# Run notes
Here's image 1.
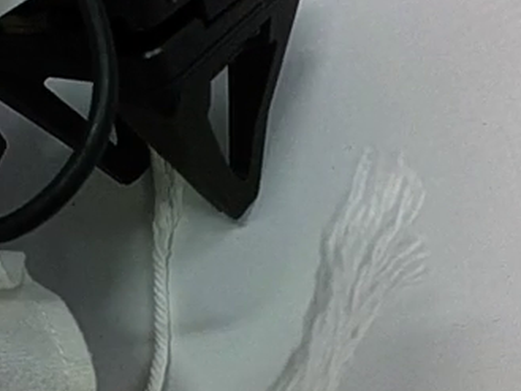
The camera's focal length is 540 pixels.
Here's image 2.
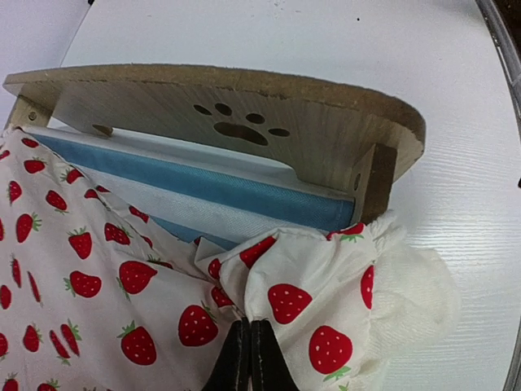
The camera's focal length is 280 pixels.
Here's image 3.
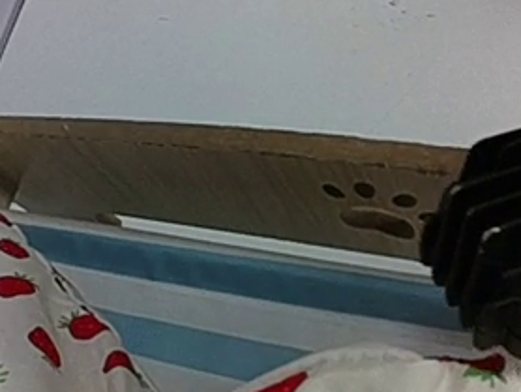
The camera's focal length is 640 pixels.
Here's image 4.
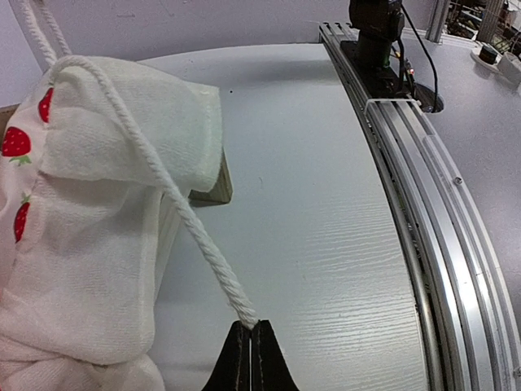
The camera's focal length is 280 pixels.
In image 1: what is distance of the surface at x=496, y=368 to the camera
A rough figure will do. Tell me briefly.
Around 0.15 m.
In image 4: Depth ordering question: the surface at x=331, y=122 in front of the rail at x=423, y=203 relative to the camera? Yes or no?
no
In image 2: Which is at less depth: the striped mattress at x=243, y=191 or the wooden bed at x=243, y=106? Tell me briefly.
The wooden bed is closest.
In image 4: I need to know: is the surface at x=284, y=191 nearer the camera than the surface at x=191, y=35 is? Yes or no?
yes
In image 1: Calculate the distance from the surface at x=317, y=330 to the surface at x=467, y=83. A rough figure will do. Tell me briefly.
approx 0.09 m
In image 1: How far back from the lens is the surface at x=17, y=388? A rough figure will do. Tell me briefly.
It's 0.12 m away.
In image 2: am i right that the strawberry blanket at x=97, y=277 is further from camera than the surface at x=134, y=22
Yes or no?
no
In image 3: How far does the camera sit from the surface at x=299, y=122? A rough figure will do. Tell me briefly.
Looks like 0.46 m.
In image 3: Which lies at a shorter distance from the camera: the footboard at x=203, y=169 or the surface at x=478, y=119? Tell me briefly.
The footboard at x=203, y=169, I think.
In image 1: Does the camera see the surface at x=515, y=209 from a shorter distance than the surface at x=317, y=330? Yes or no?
yes
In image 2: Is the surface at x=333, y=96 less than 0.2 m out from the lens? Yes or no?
yes
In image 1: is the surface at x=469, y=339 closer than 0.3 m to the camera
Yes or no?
yes
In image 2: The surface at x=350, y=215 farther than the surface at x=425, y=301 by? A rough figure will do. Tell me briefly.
I'd say 0.03 m.
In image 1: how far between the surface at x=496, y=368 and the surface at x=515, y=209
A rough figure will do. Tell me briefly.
0.05 m
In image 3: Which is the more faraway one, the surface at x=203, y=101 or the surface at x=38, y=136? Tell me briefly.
The surface at x=203, y=101.
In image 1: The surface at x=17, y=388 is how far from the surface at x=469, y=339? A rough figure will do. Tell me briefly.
Straight line: 0.13 m.
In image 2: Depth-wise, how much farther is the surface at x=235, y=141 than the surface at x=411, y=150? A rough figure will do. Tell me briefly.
by 0.07 m
